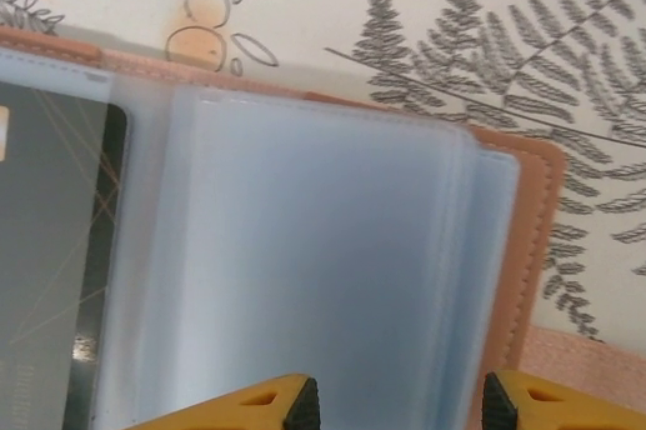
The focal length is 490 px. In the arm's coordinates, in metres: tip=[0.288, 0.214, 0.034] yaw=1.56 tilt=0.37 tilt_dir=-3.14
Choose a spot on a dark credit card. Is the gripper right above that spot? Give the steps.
Dark credit card: pixel (48, 281)
Where the gripper would land: (401, 374)
Error right in the picture ~ -0.074 m
Error up in the picture ~ 0.020 m
Picture right, in the arm's axes = (cos(yaw), sin(yaw)) = (cos(1.56), sin(1.56)) = (0.011, 1.000)
Picture up, in the arm's axes = (-sin(yaw), cos(yaw)) = (-1.000, 0.011)
Move = error right * picture right + error up * picture up = -0.074 * (0.011, 1.000) + 0.020 * (-1.000, 0.011) = (-0.021, -0.074) m
Goal = tip + move = (0.288, 0.214) + (-0.021, -0.074) = (0.267, 0.140) m
Length of the move = sqrt((-0.021)**2 + (-0.074)**2) = 0.077 m
Lined up (within 0.02 m)? 0.077 >= 0.02, so no
